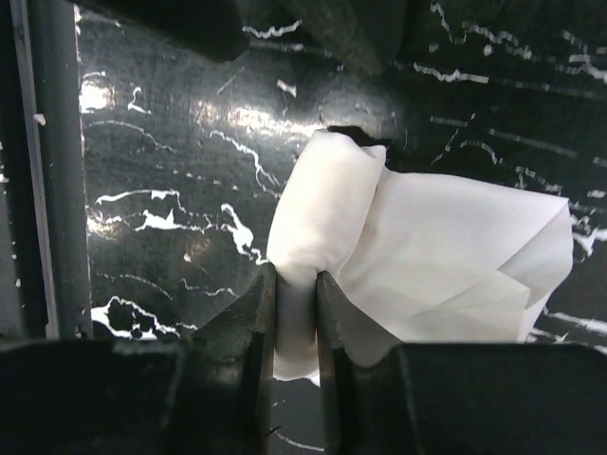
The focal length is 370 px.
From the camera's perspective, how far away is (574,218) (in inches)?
5.09

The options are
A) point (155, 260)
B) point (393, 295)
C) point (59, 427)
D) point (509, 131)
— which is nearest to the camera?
point (59, 427)

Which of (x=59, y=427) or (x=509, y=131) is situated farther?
(x=509, y=131)

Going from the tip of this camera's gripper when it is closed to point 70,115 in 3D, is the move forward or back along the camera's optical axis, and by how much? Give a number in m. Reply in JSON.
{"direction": "forward", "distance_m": 0.029}

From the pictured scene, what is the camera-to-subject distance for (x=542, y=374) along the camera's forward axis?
3.2 centimetres

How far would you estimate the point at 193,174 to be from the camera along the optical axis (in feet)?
0.511

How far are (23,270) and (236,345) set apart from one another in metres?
0.181

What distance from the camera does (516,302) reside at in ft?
0.455

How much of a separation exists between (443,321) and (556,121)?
0.082 metres

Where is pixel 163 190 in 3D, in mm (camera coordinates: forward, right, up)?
(161, -62, 18)

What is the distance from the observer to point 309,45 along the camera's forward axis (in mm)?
131

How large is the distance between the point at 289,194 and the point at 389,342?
0.081m

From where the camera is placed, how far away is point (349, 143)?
0.133 m

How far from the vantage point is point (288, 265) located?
14.4cm

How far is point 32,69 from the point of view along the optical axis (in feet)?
0.573

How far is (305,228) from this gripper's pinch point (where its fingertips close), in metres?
0.021

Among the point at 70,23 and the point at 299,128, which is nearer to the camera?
the point at 299,128

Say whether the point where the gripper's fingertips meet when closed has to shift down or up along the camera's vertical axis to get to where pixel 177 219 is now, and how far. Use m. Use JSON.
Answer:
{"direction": "up", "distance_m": 0.025}

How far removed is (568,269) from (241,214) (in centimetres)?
12.5

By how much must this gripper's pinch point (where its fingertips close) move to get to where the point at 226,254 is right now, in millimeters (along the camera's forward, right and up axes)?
(15, -34, 9)

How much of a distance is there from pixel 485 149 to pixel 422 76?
33 millimetres

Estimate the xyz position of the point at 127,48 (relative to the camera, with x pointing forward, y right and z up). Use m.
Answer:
(0.145, -0.071, 0.072)

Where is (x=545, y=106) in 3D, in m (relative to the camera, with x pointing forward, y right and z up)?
(0.121, 0.079, 0.041)

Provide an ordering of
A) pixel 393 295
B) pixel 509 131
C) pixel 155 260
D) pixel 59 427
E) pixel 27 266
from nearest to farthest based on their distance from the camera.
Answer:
pixel 59 427 → pixel 509 131 → pixel 393 295 → pixel 155 260 → pixel 27 266

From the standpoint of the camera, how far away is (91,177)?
0.167 metres

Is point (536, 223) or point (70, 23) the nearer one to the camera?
point (536, 223)

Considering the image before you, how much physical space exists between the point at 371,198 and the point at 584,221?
2.94 inches
